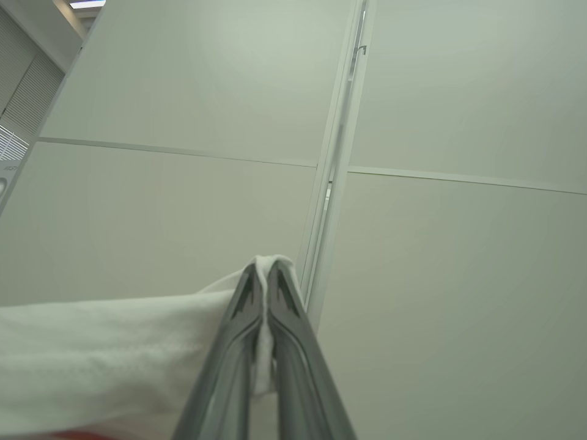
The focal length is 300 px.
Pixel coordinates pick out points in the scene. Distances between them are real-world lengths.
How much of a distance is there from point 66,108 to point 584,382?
1458mm

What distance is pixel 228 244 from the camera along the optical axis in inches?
28.75

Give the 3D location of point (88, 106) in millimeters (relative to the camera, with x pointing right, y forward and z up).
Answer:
(-641, 905, 359)

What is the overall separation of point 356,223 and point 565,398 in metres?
0.506

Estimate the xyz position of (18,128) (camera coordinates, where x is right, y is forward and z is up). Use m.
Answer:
(-2.576, 2.597, 0.877)

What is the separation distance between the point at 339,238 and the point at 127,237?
0.546 m

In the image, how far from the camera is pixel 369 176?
30.51 inches

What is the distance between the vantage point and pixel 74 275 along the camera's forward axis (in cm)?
73.3

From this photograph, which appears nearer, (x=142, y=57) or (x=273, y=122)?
(x=273, y=122)

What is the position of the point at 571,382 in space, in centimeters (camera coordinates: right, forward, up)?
(51.2, 56.3, -30.0)

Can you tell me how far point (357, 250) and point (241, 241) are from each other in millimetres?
275

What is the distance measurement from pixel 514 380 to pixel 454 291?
190 millimetres

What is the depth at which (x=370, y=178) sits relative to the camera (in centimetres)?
77.3

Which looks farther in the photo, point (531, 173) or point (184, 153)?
point (184, 153)

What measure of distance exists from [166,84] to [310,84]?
1.422ft

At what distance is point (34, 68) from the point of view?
8.142 ft

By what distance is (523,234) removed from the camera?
673mm

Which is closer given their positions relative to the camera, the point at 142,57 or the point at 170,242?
the point at 170,242

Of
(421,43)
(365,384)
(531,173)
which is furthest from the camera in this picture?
(421,43)

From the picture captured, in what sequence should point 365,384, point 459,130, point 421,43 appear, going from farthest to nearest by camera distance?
point 421,43
point 459,130
point 365,384

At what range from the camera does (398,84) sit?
856 millimetres

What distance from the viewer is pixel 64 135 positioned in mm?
874

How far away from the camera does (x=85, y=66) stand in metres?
0.966
